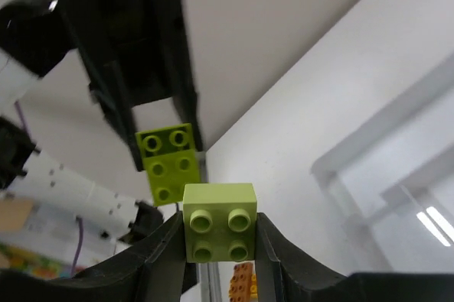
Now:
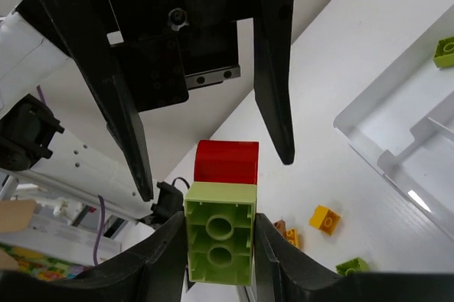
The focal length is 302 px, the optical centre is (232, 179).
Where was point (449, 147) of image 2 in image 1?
[418, 219]
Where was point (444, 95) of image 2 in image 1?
[425, 157]
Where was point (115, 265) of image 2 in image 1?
on the gripper
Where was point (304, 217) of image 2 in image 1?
hidden
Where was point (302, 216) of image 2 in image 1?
hidden
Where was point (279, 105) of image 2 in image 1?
moved
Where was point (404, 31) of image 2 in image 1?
[400, 74]
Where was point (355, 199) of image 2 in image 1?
[322, 254]
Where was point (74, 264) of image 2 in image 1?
[66, 265]
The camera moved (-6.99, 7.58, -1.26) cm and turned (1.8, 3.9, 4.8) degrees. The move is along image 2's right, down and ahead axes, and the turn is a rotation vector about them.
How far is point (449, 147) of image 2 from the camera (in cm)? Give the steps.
Same point in image 1: (418, 219)
Lens distortion: small
Corrected for the turn = (418, 219) rotated by (-1.8, -3.9, -4.8) degrees = (394, 213)
Shift in y = 213 − 147 = 66 px
Pixels from centre = 213 − 179 = 34 px
Depth = (focal length × move down − pixels from centre × move ahead) / shift = (302 × 7.58 − 34 × (-1.26)) / 66 = (2289.16 − (-42.84)) / 66 = 2332 / 66 = 35.3 cm
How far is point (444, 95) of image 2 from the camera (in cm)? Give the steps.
Same point in image 1: (425, 157)
Lens distortion: small
Corrected for the turn = (425, 157) rotated by (-1.8, -3.9, -4.8) degrees = (395, 153)
Shift in y = 153 − 95 = 58 px
Pixels from centre = 153 − 179 = -26 px
Depth = (focal length × move down − pixels from centre × move ahead) / shift = (302 × 7.58 − (-26) × (-1.26)) / 58 = (2289.16 − 32.76) / 58 = 2256.4 / 58 = 38.9 cm
